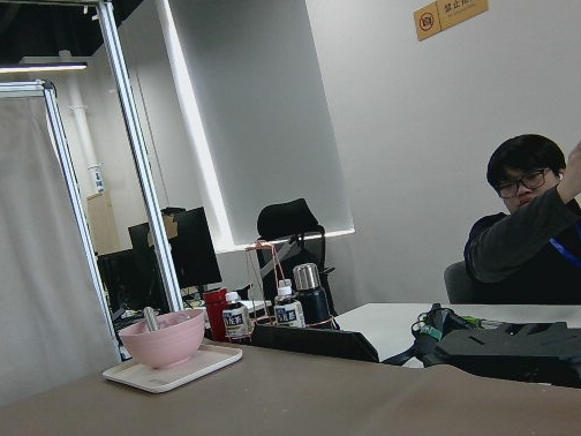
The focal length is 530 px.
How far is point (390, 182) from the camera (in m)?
3.101
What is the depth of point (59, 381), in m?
1.780
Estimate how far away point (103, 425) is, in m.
0.910
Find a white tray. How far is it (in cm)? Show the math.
Location: (209, 359)
Edge pixels: (118, 382), (241, 356)
Span in pixels = sqrt((241 - 118)**2 + (382 - 356)**2) = 126 px
Real span ~ 26.7 cm
Distance = focal length * real span / span in pixels = 530 * 26.7 / 126 = 112.3 cm
